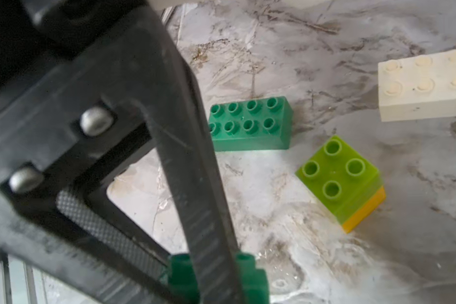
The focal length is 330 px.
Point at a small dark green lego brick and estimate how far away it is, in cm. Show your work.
Position in the image: (251, 123)
Opposite edges: (249, 100), (251, 150)
Apparent size = √((251 - 249)² + (150 - 100)²) = 50 px
Real size ≈ 3.5 cm
Depth = focal length · real size / apparent size = 330 · 3.5 / 50 = 23.1 cm
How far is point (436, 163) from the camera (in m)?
0.19
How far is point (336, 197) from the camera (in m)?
0.17
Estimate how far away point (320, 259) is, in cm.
19.7
